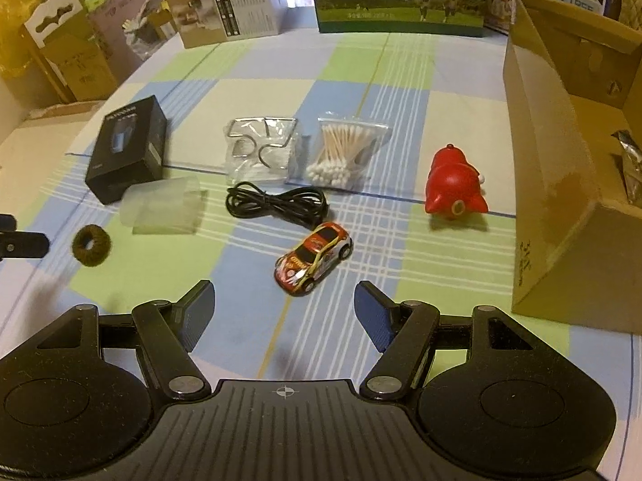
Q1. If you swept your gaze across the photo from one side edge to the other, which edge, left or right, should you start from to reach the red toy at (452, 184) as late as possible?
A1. left

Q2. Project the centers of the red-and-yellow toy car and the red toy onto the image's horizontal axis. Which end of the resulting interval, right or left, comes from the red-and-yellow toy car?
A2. left

